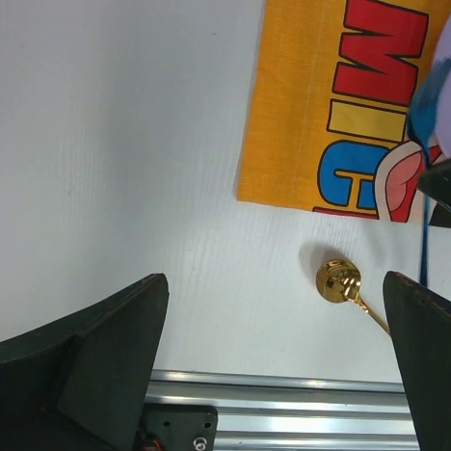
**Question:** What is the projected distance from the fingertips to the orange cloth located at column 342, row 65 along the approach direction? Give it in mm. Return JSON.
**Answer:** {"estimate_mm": 224}

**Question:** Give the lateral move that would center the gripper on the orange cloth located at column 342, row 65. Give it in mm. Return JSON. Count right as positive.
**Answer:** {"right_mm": 55}

